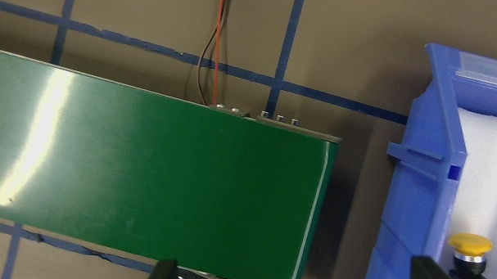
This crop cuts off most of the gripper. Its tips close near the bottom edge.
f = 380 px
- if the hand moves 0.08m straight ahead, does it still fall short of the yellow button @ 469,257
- Yes
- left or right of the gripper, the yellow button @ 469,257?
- Right
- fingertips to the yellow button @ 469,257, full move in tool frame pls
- Right: 0.184m, down: 0.085m, forward: 0.197m
